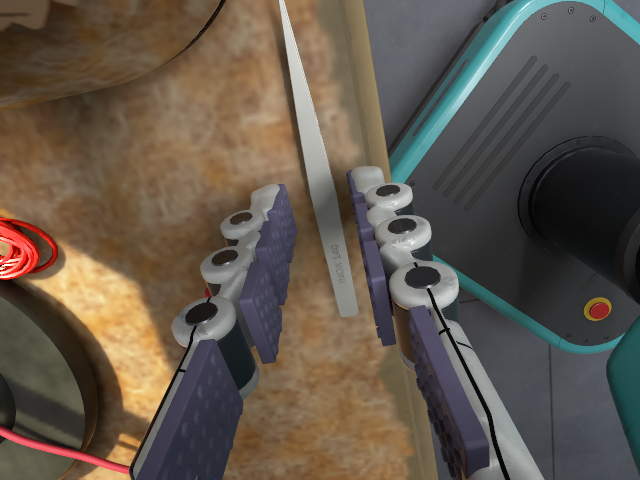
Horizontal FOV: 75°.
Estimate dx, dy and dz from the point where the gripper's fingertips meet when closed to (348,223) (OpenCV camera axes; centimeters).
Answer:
(1.2, -0.2, 3.3)

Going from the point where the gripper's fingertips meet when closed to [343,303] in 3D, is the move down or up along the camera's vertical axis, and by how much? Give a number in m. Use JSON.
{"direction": "down", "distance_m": 0.035}

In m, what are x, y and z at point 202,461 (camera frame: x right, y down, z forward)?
(-0.022, 0.041, 0.078)

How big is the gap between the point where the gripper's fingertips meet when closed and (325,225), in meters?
0.029

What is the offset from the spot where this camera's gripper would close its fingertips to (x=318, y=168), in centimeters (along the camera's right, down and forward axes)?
(-0.1, -2.3, 1.9)

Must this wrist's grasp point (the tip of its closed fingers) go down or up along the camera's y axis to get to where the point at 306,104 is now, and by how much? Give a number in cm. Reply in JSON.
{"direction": "up", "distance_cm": 4.6}

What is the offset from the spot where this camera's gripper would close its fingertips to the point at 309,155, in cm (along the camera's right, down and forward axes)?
(-0.4, -2.8, 1.7)

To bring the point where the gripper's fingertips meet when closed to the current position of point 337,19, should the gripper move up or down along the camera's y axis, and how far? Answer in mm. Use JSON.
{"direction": "up", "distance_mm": 77}

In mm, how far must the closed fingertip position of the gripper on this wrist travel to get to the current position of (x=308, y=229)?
35

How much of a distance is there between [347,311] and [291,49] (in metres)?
0.113

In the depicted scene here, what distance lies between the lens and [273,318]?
114 millimetres

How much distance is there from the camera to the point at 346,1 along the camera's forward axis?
0.517 feet

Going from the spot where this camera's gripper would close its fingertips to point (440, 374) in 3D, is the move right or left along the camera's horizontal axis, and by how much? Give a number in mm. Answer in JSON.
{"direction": "right", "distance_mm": 20}

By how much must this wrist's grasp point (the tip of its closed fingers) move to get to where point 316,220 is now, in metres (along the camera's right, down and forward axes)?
(-0.002, -0.003, 0.028)

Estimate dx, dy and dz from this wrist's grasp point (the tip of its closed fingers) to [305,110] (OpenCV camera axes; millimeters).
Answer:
(-6, -44, 10)

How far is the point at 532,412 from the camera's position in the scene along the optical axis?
1.133 metres

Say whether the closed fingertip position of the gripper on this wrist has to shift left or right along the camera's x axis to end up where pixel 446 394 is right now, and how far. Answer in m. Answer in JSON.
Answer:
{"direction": "right", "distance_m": 0.020}

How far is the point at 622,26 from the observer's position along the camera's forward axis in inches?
23.72
